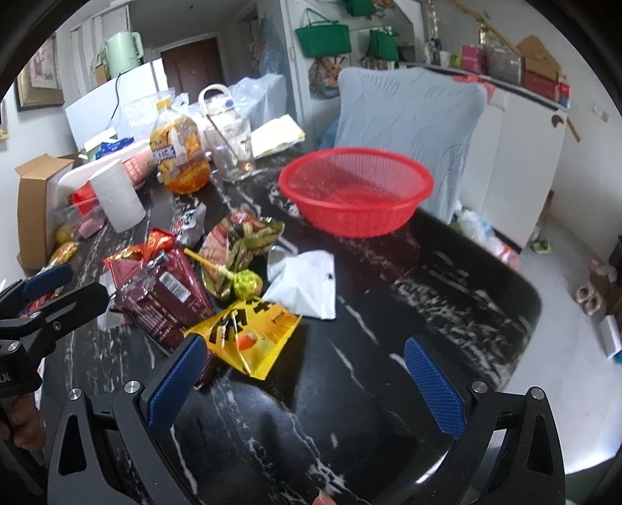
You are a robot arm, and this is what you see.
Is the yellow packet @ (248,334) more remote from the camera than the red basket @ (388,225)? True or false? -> false
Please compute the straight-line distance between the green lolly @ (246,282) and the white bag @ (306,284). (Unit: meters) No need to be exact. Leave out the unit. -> 0.05
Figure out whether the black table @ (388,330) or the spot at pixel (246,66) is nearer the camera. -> black table @ (388,330)
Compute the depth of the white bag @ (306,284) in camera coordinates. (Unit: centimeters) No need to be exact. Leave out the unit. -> 20
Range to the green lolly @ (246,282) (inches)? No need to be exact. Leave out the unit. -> 8
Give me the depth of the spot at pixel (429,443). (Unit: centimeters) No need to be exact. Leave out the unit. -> 11
